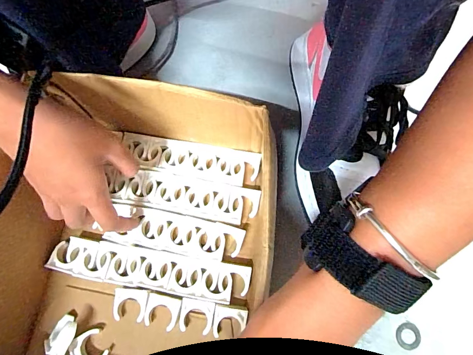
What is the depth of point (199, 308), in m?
0.310
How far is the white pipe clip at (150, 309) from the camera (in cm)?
32.1
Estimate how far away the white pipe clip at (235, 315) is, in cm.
31.5
